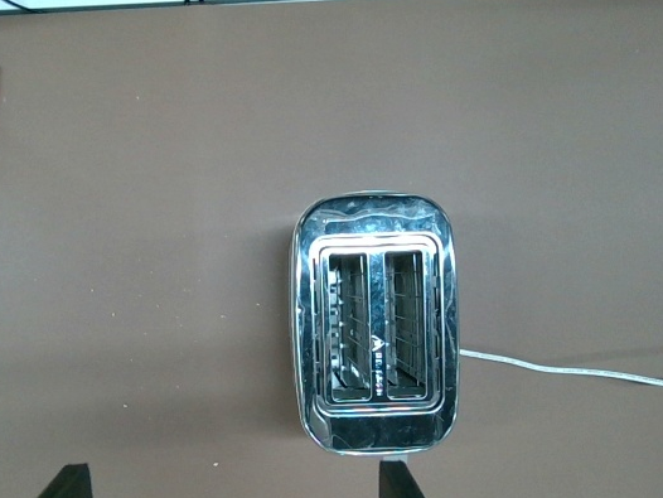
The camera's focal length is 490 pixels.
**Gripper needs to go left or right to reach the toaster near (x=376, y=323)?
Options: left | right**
right

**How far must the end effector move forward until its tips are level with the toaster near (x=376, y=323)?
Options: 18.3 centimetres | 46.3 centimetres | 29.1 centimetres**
29.1 centimetres

